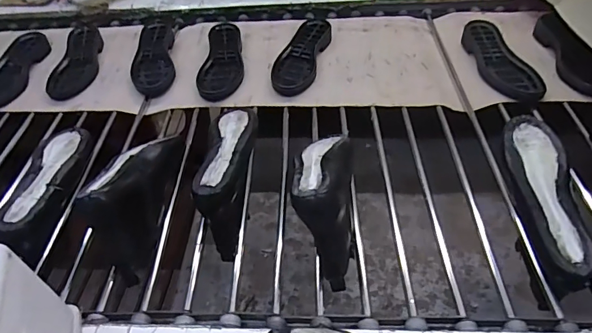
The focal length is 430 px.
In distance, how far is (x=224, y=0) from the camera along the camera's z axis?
1.146 meters

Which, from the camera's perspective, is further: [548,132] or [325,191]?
[548,132]

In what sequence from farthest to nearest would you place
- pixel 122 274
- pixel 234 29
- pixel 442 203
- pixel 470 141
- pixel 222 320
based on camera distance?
1. pixel 234 29
2. pixel 442 203
3. pixel 470 141
4. pixel 122 274
5. pixel 222 320

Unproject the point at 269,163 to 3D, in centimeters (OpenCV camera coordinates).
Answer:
(-5.7, -0.7, 91.0)

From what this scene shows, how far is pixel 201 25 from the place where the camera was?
111.4 centimetres

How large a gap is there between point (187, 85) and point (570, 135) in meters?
0.744

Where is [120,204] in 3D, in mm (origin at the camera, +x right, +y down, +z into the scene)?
(-242, 53, 595)

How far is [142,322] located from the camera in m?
0.542

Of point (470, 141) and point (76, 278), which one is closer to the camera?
point (76, 278)

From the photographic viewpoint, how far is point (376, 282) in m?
0.751

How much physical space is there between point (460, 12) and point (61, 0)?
1.066 metres

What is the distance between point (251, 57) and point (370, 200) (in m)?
0.414

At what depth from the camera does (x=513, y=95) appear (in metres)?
0.833

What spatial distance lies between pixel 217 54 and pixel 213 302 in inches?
21.04

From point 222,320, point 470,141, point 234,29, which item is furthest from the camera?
point 234,29

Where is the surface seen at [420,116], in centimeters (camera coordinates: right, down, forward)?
(23.6, -9.4, 81.8)

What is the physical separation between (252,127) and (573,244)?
472 mm

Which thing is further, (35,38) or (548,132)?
(35,38)

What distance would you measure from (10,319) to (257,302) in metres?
0.415

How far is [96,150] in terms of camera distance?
797 millimetres

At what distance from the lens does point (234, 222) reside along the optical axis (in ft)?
2.145

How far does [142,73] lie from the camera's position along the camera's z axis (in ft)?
3.109

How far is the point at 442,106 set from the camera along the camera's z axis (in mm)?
817
